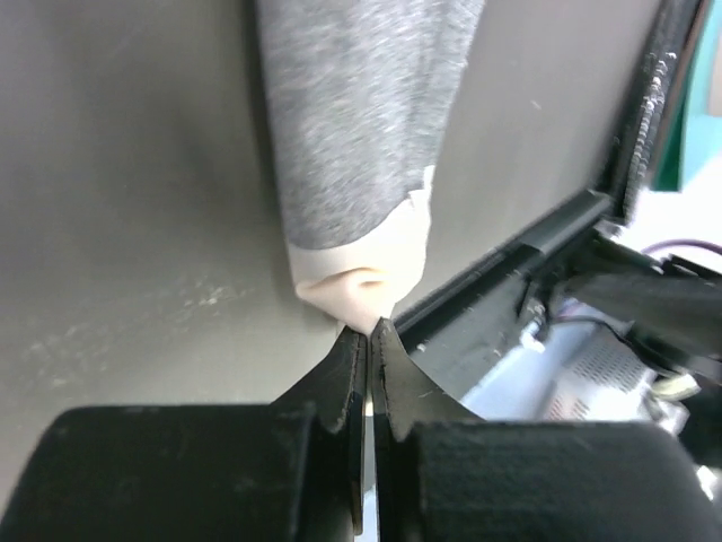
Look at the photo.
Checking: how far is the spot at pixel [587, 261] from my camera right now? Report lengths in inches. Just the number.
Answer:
15.6
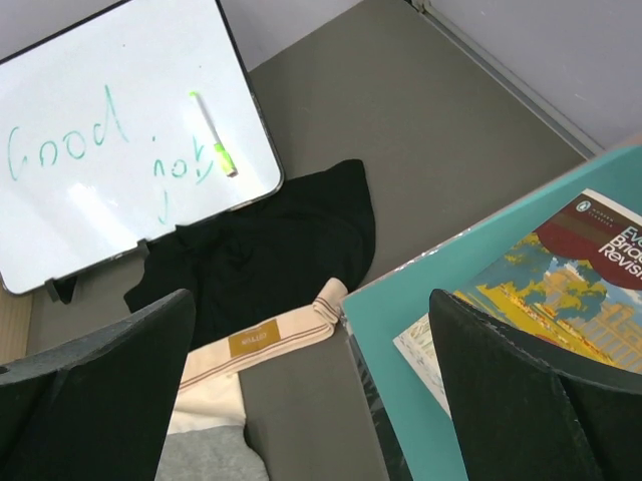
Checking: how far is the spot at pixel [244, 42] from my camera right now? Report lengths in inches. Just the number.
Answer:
24.4
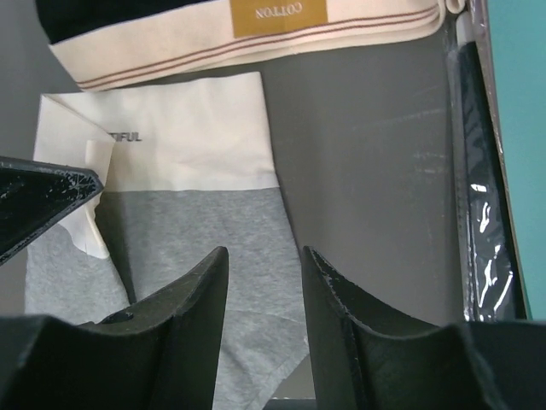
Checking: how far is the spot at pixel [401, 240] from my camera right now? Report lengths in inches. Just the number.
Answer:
8.0
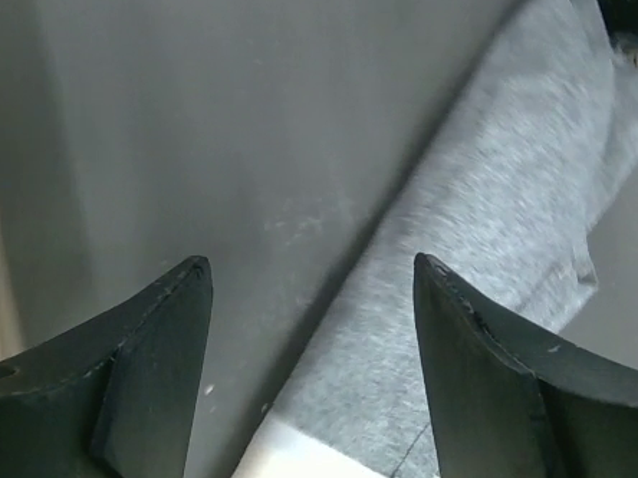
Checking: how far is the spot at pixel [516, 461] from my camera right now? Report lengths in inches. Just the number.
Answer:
3.0
